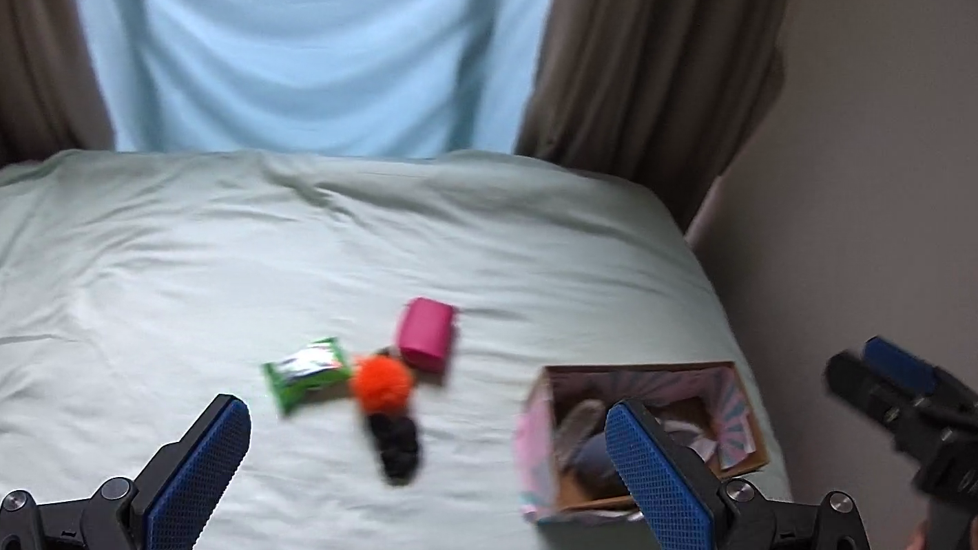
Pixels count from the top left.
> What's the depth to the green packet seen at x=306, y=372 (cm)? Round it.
51 cm.
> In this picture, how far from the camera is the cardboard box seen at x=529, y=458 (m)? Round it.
0.46 m.
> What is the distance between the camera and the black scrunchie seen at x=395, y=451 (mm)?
477 mm.
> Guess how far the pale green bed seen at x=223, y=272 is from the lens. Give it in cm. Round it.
64 cm.
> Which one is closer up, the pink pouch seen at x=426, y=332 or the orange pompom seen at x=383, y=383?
The orange pompom.
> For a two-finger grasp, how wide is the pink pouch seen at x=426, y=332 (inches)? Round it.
3 in.
